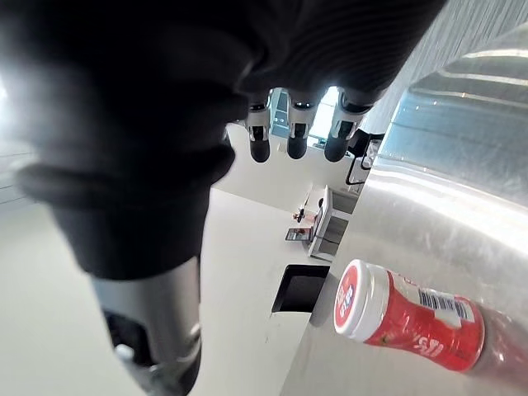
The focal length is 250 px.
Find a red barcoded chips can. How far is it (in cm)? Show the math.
Location: (382, 309)
Opposite edges: (400, 348), (419, 287)
Size in the image = sqrt((419 - 400)**2 + (348 - 287)**2) = 64 px
Real size ~ 4.9 cm
Distance from the camera = focal length * real size / size in the image = 250 * 4.9 / 64 = 19.1 cm
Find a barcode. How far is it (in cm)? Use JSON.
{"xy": [433, 301], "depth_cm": 19.1}
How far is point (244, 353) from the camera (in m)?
1.127
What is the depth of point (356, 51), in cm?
7.6
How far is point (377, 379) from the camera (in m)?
0.324
